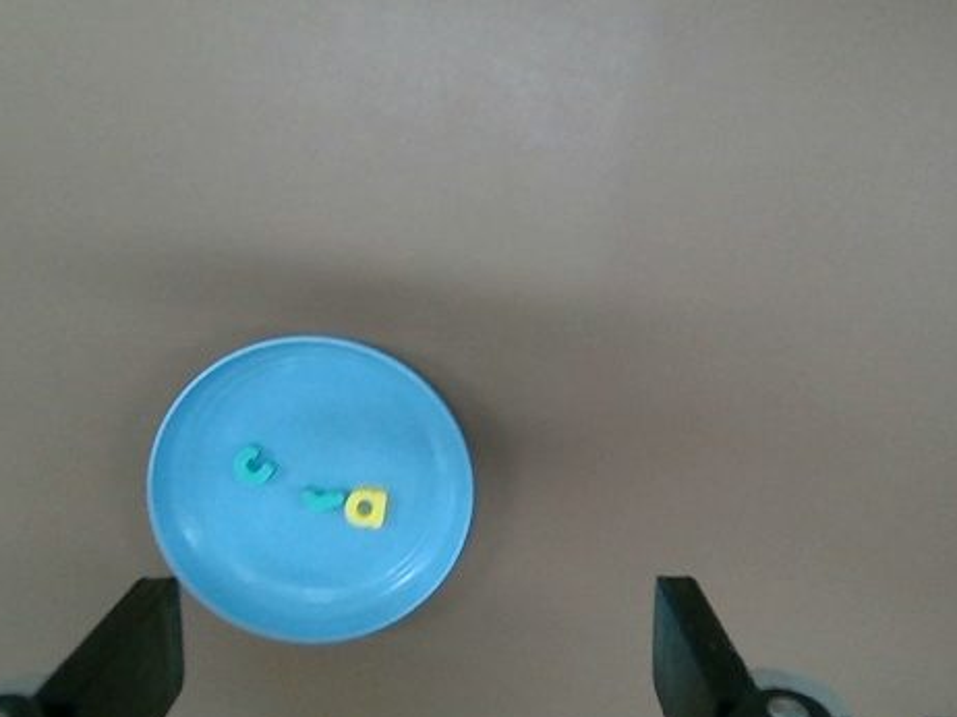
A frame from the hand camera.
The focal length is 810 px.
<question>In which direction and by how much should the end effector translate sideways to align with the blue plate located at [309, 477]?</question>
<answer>left 9.3cm</answer>
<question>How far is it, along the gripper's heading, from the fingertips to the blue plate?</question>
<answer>34.3cm</answer>
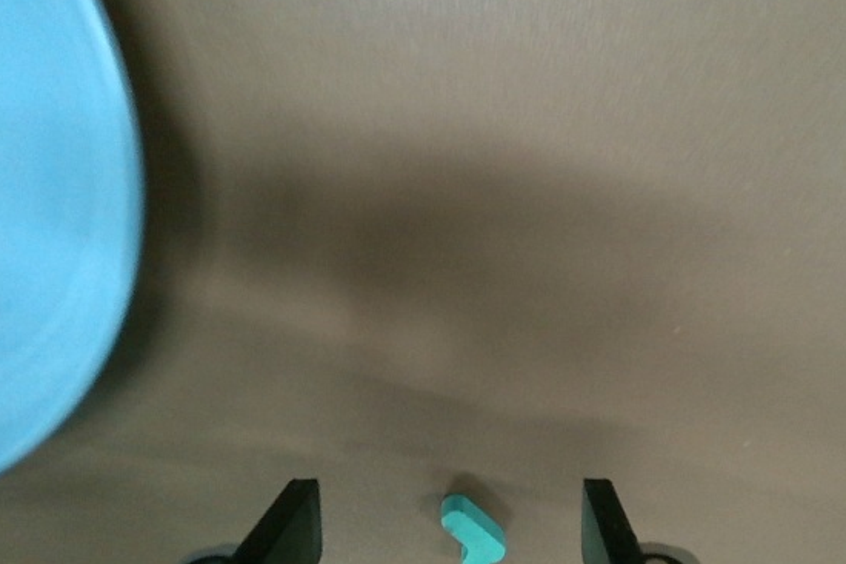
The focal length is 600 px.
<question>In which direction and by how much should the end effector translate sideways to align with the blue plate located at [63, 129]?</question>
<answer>left 9.3cm</answer>
